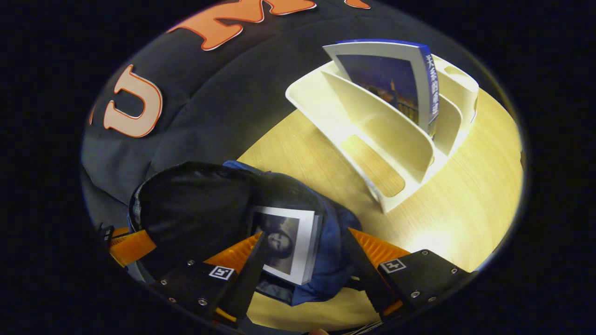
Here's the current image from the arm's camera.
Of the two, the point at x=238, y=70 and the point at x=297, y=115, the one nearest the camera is the point at x=238, y=70.
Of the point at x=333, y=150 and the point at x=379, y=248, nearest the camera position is the point at x=379, y=248.
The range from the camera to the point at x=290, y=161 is forty centimetres.
